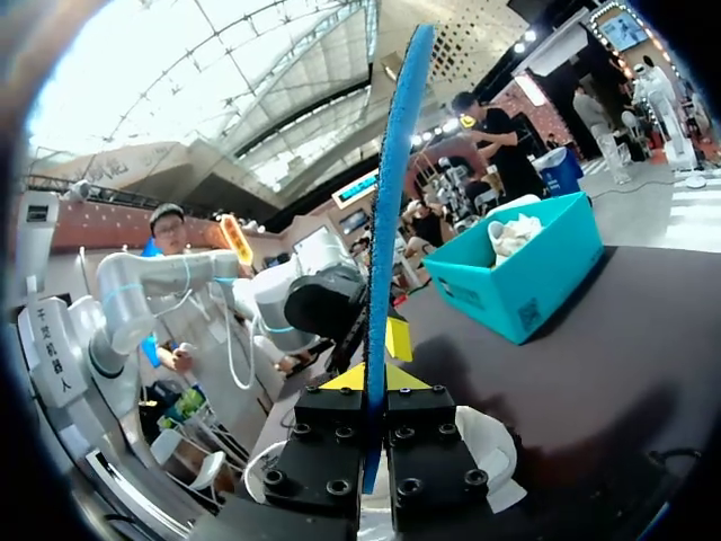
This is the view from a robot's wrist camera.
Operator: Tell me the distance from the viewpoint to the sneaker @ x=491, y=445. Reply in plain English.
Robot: The picture puts the sneaker @ x=491, y=445 at a depth of 0.13 metres.
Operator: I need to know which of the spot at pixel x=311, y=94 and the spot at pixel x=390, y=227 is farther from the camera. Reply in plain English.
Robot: Seen from the camera, of the spot at pixel x=311, y=94 and the spot at pixel x=390, y=227 the further one is the spot at pixel x=311, y=94.
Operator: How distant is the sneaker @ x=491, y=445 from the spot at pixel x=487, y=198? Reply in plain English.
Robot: The sneaker @ x=491, y=445 lies at a distance from the spot at pixel x=487, y=198 of about 3.79 metres.
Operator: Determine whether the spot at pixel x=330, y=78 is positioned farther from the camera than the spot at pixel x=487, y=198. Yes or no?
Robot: yes
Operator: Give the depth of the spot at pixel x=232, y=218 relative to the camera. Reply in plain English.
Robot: The distance from the camera to the spot at pixel x=232, y=218 is 4.37 metres.
